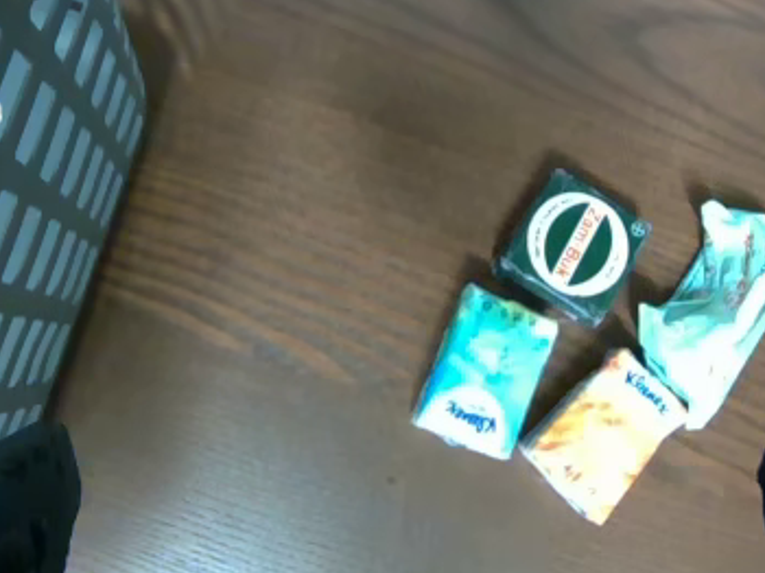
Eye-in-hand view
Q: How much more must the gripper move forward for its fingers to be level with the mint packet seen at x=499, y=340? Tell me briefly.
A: About 22.2 centimetres along the axis.
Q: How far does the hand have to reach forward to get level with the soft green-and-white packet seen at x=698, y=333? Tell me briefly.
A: Roughly 22.8 centimetres ahead of the tips.
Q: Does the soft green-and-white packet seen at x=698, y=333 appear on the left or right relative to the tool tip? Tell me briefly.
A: From what I can see, right.
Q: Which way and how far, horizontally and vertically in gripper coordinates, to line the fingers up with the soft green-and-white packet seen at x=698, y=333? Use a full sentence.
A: The gripper should go 14.5 centimetres to the right and 14.3 centimetres down.
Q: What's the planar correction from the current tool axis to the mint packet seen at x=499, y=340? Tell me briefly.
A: You'd move 4.3 centimetres to the right and 14.2 centimetres down.
